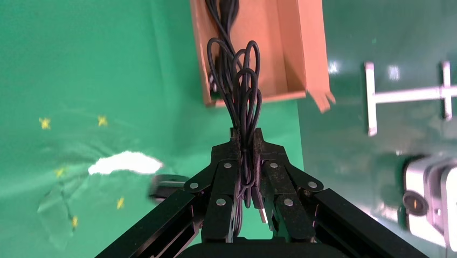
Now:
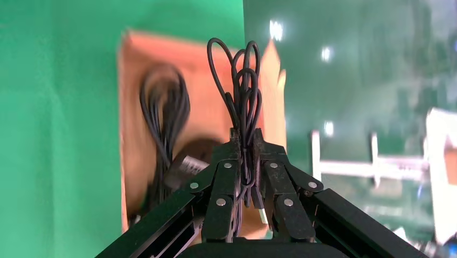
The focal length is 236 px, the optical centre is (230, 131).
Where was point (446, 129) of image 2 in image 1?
out of view
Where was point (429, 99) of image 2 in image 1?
out of view
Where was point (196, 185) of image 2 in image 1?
on the gripper
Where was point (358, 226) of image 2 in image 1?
on the gripper
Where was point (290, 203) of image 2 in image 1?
on the gripper
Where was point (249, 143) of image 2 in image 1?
on the gripper
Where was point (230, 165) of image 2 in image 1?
on the gripper
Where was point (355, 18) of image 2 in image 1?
out of view
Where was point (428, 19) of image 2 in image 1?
out of view
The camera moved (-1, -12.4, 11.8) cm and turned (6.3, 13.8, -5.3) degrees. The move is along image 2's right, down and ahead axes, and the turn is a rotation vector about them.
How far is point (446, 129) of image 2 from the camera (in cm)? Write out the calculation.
Same point in image 1: out of view, so can't triangulate
Estimated depth ≈ 142.8 cm
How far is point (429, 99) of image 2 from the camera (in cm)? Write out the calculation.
Same point in image 1: out of view, so can't triangulate
Estimated depth ≈ 155.1 cm
